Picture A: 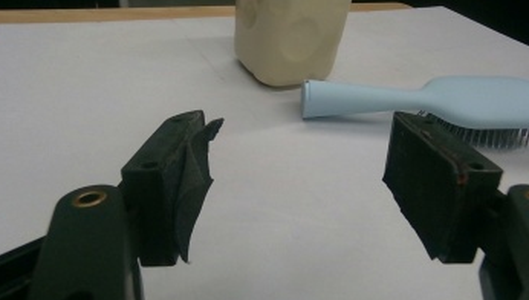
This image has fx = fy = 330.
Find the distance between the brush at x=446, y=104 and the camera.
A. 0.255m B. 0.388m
A. 0.255m
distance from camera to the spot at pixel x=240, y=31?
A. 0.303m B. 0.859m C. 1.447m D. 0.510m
A. 0.303m
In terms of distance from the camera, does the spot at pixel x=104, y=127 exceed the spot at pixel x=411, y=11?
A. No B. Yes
A. No
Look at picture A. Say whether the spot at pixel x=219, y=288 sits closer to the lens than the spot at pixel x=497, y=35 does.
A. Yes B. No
A. Yes
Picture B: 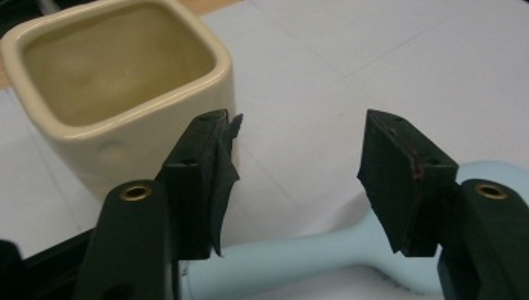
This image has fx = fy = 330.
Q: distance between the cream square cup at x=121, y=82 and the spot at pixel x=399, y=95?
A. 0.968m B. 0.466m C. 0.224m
C. 0.224m
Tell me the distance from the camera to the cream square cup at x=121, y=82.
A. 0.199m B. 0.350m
A. 0.199m
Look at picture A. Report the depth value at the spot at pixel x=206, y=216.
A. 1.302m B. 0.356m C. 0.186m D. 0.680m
C. 0.186m
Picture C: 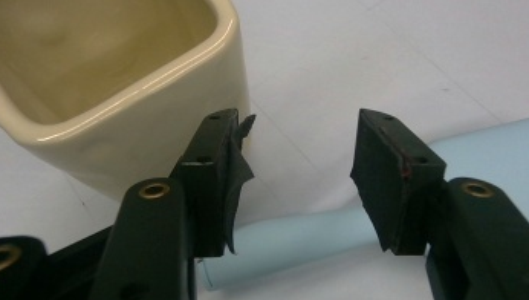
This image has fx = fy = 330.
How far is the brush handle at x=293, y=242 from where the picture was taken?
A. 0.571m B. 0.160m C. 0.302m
B. 0.160m
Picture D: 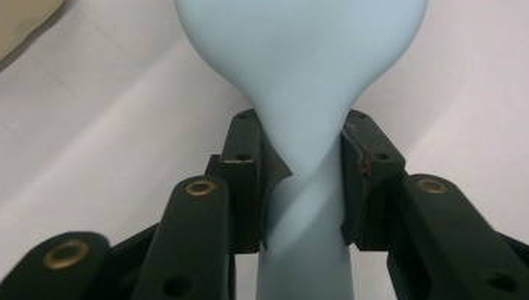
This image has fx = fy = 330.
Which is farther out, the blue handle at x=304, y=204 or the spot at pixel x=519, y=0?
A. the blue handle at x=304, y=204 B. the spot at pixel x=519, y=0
B. the spot at pixel x=519, y=0
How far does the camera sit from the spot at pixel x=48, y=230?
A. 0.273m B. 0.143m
B. 0.143m
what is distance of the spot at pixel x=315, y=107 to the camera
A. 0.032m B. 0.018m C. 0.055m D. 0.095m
D. 0.095m
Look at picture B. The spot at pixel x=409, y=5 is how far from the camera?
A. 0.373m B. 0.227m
A. 0.373m
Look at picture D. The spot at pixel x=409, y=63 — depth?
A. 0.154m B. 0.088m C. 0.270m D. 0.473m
A. 0.154m
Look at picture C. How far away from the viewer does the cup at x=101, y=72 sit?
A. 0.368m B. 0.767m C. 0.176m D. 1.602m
C. 0.176m
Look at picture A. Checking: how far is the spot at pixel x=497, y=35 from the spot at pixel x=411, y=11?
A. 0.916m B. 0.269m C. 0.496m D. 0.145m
D. 0.145m
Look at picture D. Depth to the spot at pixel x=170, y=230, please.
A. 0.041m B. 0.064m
B. 0.064m
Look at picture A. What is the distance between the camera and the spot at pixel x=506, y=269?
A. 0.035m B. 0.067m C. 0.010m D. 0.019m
B. 0.067m
